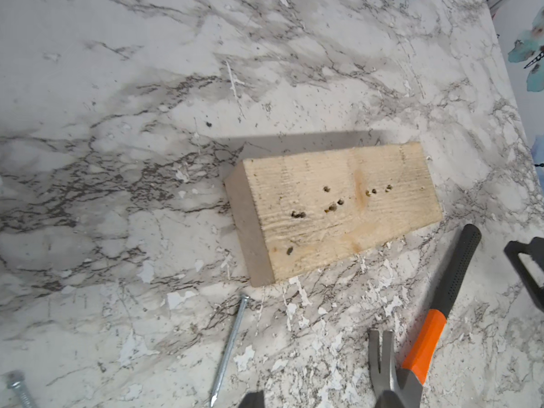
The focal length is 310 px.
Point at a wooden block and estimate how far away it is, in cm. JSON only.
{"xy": [317, 207], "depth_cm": 22.5}
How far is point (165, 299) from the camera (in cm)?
19.4
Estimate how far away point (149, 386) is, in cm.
18.1
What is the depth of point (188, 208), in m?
0.21
